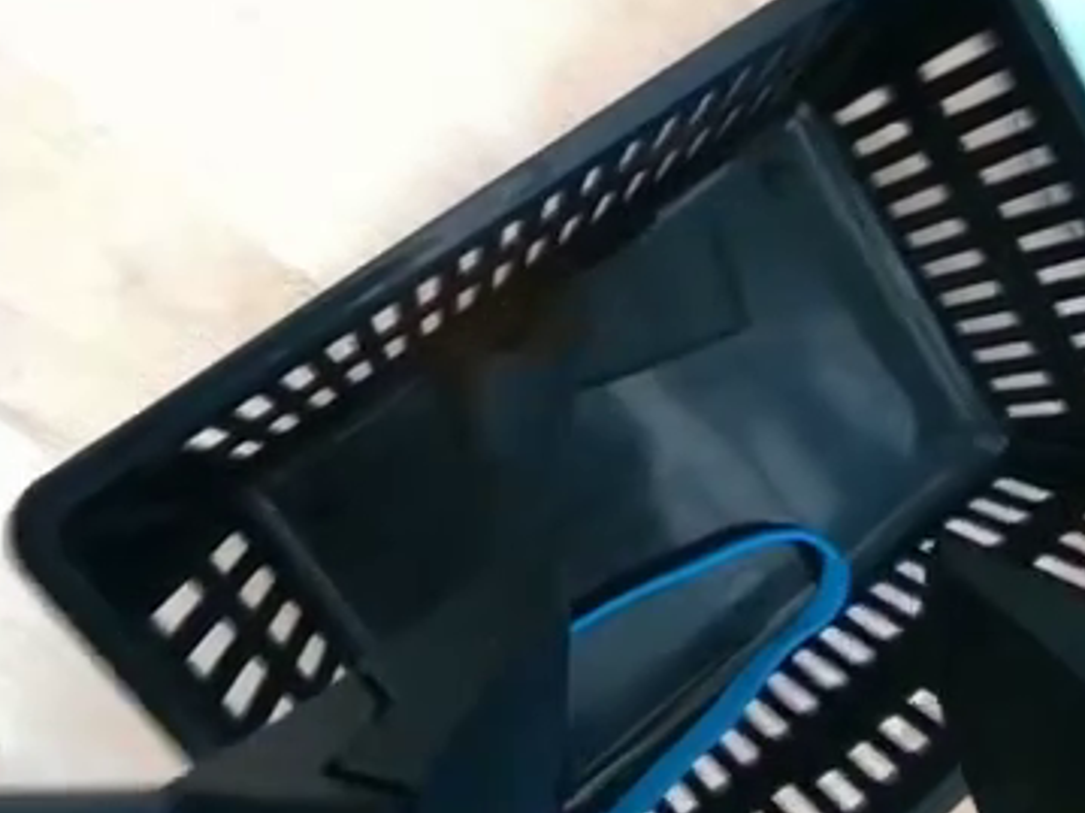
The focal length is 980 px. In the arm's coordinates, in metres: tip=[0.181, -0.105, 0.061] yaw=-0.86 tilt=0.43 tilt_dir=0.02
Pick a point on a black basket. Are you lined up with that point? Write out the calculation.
Black basket: at (841, 240)
Where the gripper would land: (607, 507)
Gap right in the picture ≈ 0.048 m
Gap up in the picture ≈ 0.053 m
Picture right, in the arm's axes = (cos(yaw), sin(yaw)) = (cos(-0.86), sin(-0.86)) = (0.652, -0.758)
Picture up, in the arm's axes = (-sin(yaw), cos(yaw)) = (0.758, 0.652)
Move = gap right × picture right + gap up × picture up = 0.048 × (0.652, -0.758) + 0.053 × (0.758, 0.652) = (0.071, -0.002) m
Goal = tip + move = (0.181, -0.105) + (0.071, -0.002) = (0.252, -0.107) m
Distance to move = √(0.071² + (-0.002)²) = 0.071 m
Lined up (within 0.02 m)? 0.071 ≥ 0.02, so no
